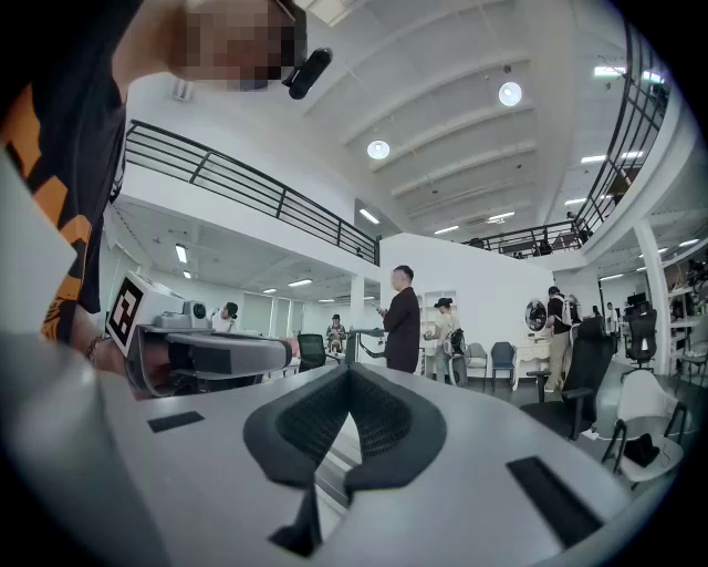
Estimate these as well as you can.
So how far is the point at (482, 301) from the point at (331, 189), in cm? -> About 414.2 cm
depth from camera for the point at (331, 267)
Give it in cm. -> About 352.1 cm
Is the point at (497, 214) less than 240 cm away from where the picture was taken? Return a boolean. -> False
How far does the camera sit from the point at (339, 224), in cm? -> About 384.5 cm
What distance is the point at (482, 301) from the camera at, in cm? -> About 265.1 cm
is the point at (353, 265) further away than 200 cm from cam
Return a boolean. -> True
